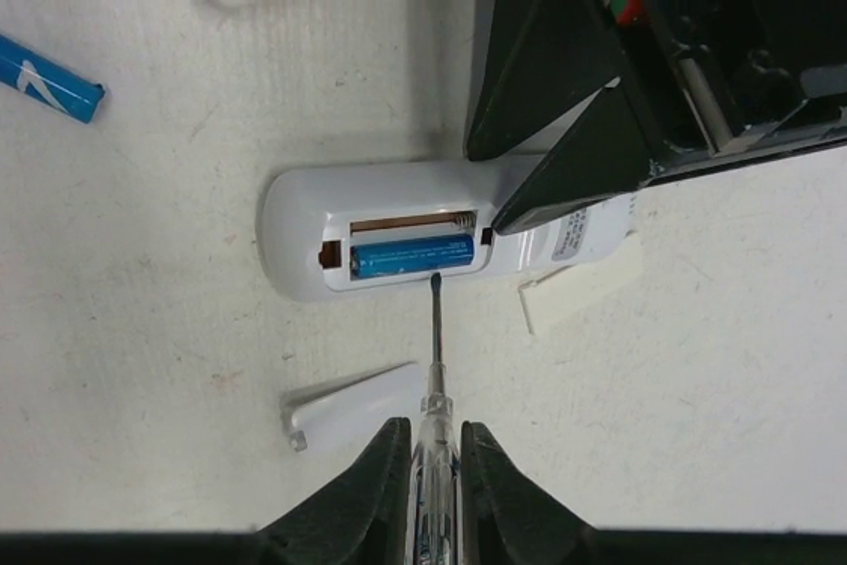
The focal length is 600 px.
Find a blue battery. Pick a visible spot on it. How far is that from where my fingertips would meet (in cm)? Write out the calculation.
Where the fingertips would meet: pixel (434, 434), depth: about 14.9 cm
Blue battery: pixel (443, 252), depth: about 20.6 cm
Ahead = object depth - fingertip depth = 20.6 - 14.9 = 5.7 cm
Right of the fingertips: about 0.2 cm
Down from the fingertips: about -5.6 cm
Straight-line distance = sqrt(ahead^2 + right^2 + down^2) = sqrt(5.7^2 + 0.2^2 + (-5.6)^2) = 8.0 cm
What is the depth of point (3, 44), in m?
0.143
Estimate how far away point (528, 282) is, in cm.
25.5
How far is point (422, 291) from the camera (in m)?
0.236
